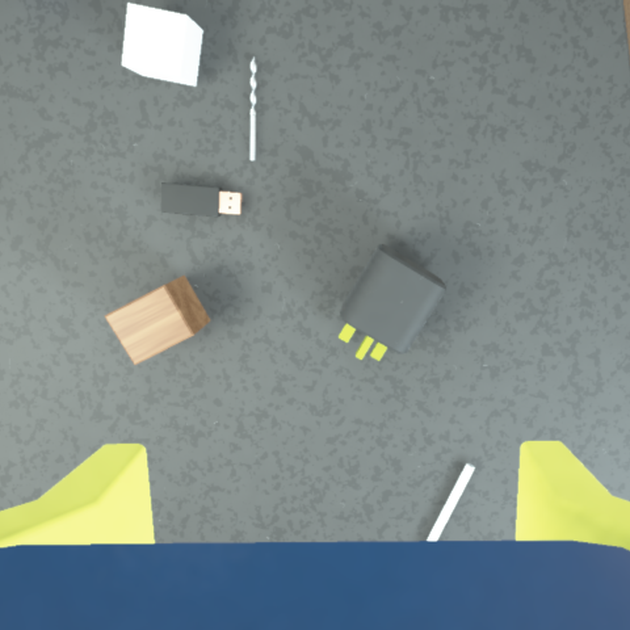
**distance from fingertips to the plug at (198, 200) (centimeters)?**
26.6 cm.

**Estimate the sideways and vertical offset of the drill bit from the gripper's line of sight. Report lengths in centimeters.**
Left: 6.0 cm / up: 9.7 cm.

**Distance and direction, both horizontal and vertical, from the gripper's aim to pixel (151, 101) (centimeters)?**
Left: 11.7 cm / up: 10.4 cm.

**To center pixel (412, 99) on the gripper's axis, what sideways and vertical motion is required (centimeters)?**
Right: 3.1 cm / up: 10.5 cm.

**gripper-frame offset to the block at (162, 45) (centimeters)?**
Left: 9.9 cm / up: 12.7 cm / forward: 22.5 cm.

